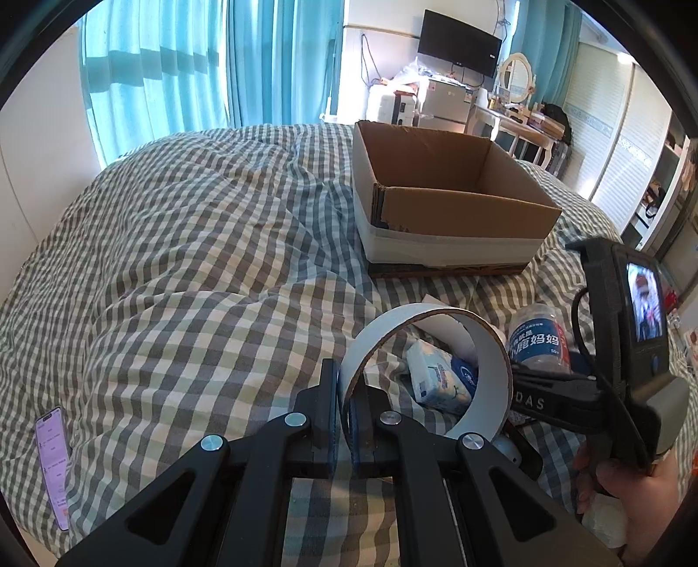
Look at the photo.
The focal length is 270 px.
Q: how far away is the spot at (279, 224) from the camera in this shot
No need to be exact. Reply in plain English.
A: The camera is separated from the spot at (279, 224) by 11 in.
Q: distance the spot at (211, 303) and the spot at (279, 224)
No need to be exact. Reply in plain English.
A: Measured in 3D, the distance from the spot at (211, 303) to the spot at (279, 224) is 6 in.
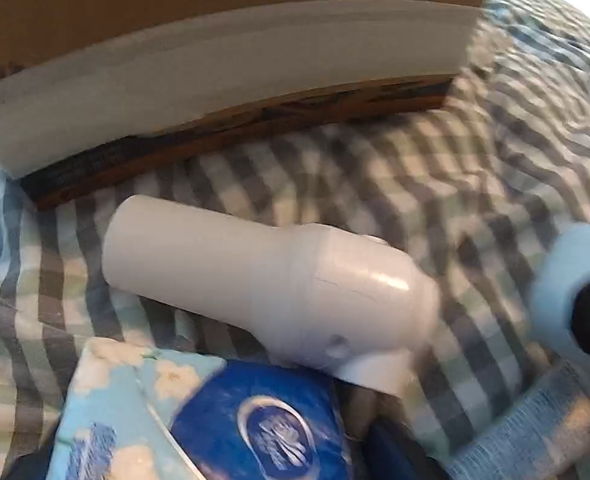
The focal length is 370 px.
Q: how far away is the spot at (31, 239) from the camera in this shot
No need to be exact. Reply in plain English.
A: The camera is separated from the spot at (31, 239) by 5 in.
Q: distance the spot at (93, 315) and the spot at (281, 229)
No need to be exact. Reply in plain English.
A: Measured in 3D, the distance from the spot at (93, 315) to the spot at (281, 229) is 3 in.
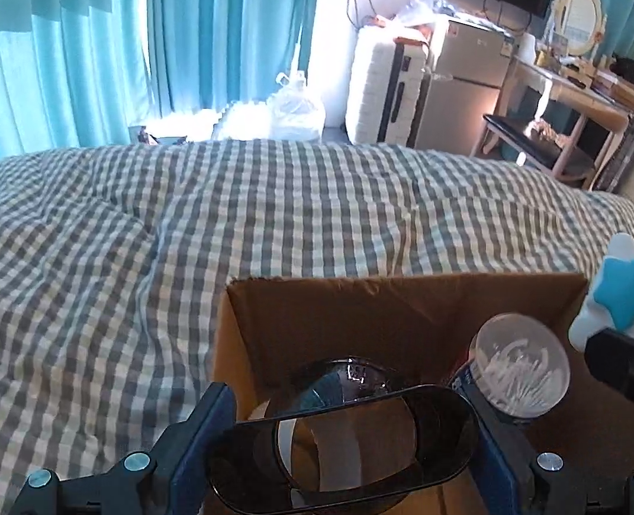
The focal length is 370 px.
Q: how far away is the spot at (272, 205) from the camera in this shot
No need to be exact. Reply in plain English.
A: The camera is separated from the spot at (272, 205) by 14 in.
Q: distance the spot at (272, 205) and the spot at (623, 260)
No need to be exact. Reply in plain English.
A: Measured in 3D, the distance from the spot at (272, 205) to the spot at (623, 260) is 12 in.
